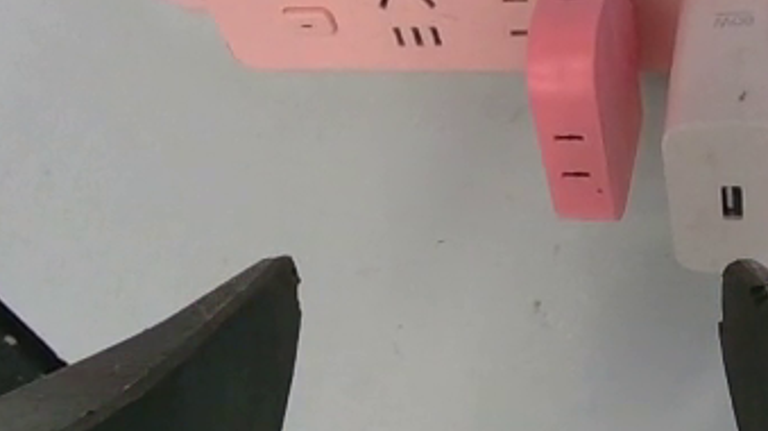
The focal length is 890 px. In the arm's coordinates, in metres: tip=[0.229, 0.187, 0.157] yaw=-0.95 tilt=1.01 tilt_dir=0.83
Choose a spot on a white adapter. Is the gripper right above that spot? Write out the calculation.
White adapter: pixel (728, 146)
Where the gripper would land: (650, 261)
Offset right in the image ≈ 0.031 m
Offset up in the image ≈ 0.027 m
Image right, in the arm's axes = (cos(yaw), sin(yaw)) = (cos(-0.95), sin(-0.95)) = (0.582, -0.813)
Image up, in the arm's axes = (-sin(yaw), cos(yaw)) = (0.813, 0.582)
Move = offset right × image right + offset up × image up = 0.031 × (0.582, -0.813) + 0.027 × (0.813, 0.582) = (0.040, -0.009) m
Goal = tip + move = (0.229, 0.187) + (0.040, -0.009) = (0.269, 0.178) m
Length of the move = √(0.040² + (-0.009)²) = 0.041 m
Lined up (within 0.02 m)? 0.041 ≥ 0.02, so no
